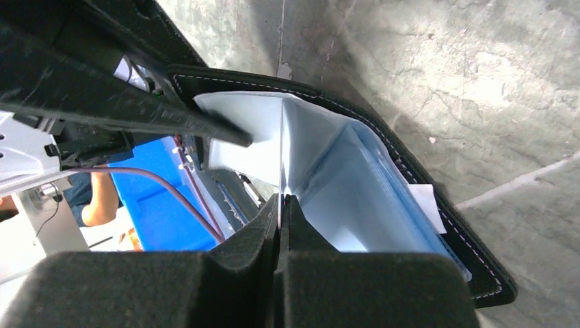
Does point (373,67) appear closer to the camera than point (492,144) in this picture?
Nope.
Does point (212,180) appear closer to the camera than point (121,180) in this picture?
Yep.
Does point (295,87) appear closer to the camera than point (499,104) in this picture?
Nope.
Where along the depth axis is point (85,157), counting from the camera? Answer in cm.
33.7
